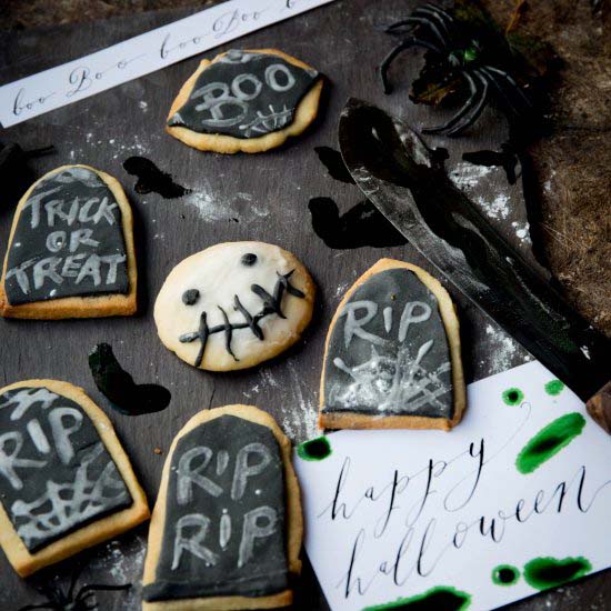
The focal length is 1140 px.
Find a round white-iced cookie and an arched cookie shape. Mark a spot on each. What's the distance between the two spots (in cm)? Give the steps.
Round white-iced cookie: at (234, 306), depth: about 50.6 cm
Arched cookie shape: at (392, 354), depth: about 49.4 cm
Difference in the image plane: about 7.2 cm
Depth difference = 50.6 - 49.4 = 1.2 cm
Distance = sqrt(difference in the image plane^2 + depth difference^2) = sqrt(7.2^2 + 1.2^2) = 7.3 cm
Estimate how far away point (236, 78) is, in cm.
57.3
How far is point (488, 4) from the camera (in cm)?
61.0
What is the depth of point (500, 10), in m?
0.608
